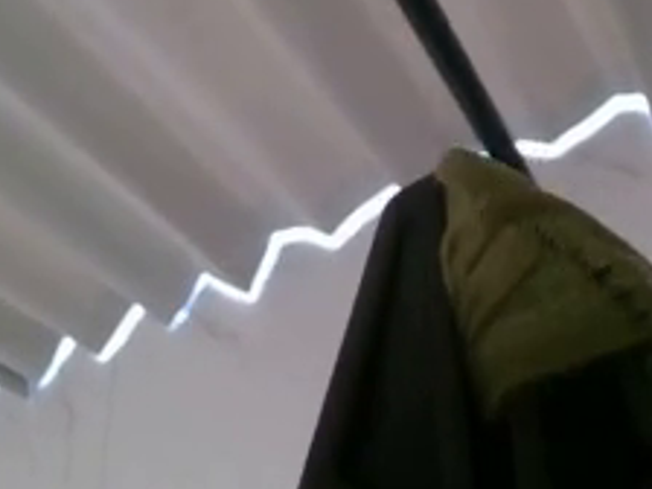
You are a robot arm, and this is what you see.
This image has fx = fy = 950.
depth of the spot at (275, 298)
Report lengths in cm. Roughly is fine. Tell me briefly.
Looking through the camera, the spot at (275, 298) is about 170 cm away.
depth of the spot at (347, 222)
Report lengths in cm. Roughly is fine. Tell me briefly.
Looking through the camera, the spot at (347, 222) is about 168 cm away.
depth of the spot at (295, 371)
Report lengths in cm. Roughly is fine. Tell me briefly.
Looking through the camera, the spot at (295, 371) is about 160 cm away.
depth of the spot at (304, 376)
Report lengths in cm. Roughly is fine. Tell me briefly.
Looking through the camera, the spot at (304, 376) is about 158 cm away.
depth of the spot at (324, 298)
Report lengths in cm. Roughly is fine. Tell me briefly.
Looking through the camera, the spot at (324, 298) is about 164 cm away.
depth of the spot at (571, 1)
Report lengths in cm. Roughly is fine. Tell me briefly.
Looking through the camera, the spot at (571, 1) is about 133 cm away.
